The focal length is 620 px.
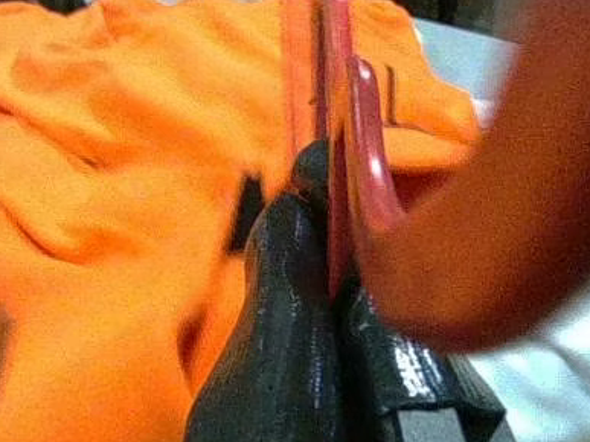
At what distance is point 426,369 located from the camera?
0.07 m

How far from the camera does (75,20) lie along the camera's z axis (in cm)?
40.1

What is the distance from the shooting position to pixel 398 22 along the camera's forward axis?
0.46 metres

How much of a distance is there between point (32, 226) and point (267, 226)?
148 mm

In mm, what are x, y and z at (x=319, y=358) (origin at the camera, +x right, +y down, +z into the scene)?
(2, 15, 66)

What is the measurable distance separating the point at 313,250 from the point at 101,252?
147mm

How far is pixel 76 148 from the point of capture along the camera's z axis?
260mm

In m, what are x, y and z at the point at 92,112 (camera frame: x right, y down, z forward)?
(-0.092, -0.049, 0.278)

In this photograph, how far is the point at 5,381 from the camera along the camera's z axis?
0.16 meters

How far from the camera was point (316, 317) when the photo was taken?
0.07m

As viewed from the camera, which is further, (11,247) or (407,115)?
(407,115)

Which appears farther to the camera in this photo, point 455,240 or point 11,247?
point 11,247

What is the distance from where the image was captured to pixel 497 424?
68 mm

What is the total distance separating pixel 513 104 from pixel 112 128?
229mm

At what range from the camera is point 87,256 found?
0.694 ft

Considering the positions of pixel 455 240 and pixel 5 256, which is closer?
pixel 455 240

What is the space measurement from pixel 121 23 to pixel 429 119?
20.6cm

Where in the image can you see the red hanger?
(331, 78)
